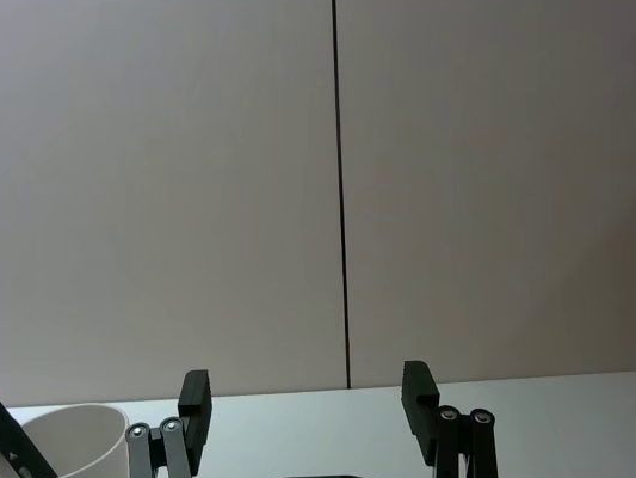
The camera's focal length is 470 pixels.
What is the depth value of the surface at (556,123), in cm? about 49.1 centimetres
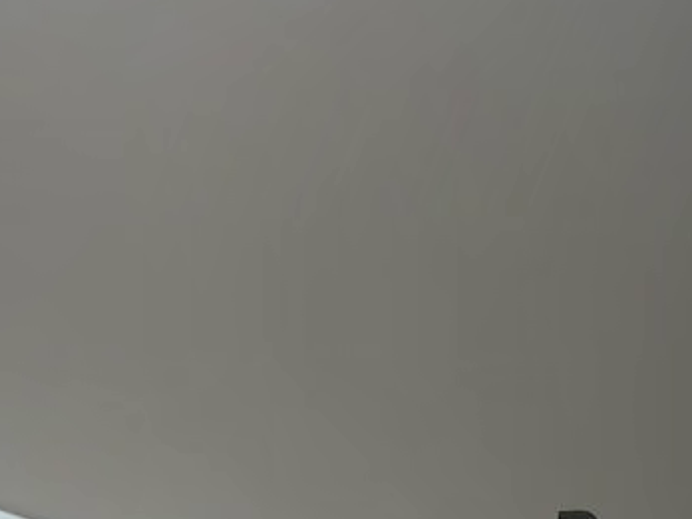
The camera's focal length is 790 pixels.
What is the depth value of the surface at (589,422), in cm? about 41.1 centimetres
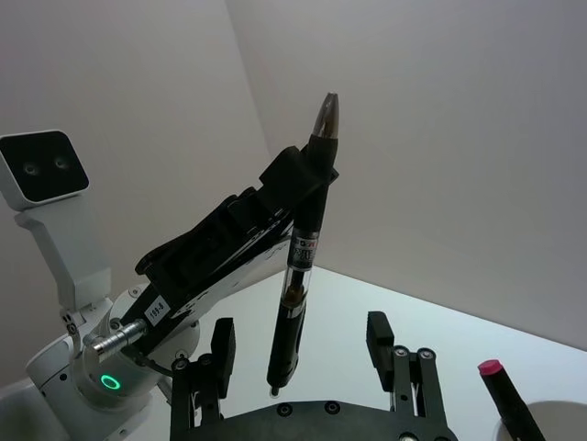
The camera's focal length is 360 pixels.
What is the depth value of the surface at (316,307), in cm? about 69.3 centimetres
